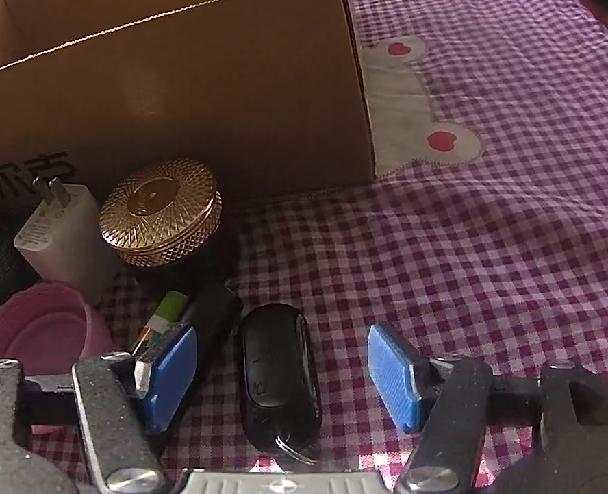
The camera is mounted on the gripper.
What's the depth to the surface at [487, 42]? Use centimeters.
Looks like 31.3 cm.

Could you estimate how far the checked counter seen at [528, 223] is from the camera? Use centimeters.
Close to 20.5 cm.

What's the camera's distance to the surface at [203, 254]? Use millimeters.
212 mm, roughly.

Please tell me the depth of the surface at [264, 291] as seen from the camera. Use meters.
I'd estimate 0.219 m.

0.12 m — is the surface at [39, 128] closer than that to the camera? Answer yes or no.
No

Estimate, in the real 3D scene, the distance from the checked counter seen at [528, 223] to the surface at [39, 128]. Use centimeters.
Around 23.1 cm.

